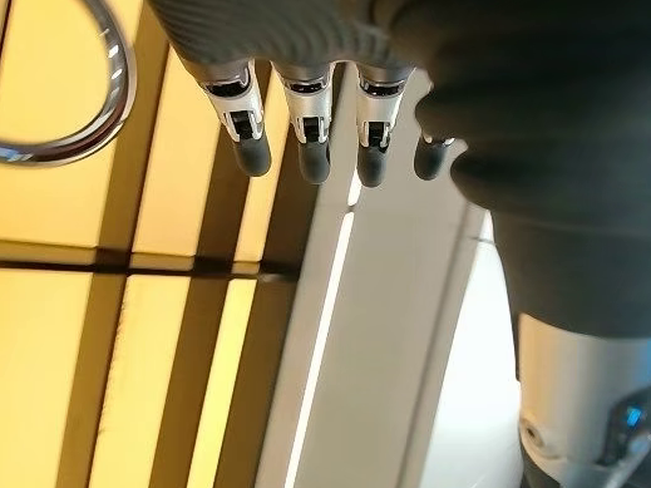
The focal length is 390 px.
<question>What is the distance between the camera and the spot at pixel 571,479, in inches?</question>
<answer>Maybe 3.1 in.</answer>
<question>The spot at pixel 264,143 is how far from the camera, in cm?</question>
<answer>Approximately 16.0 cm.</answer>
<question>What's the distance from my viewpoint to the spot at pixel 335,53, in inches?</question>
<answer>The spot at pixel 335,53 sits about 3.5 in away.</answer>
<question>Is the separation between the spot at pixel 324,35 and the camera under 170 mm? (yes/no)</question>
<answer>yes</answer>
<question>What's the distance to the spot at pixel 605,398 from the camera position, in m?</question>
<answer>The depth is 0.068 m.</answer>
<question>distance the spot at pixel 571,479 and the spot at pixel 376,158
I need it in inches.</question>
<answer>Best guess: 5.2 in.</answer>
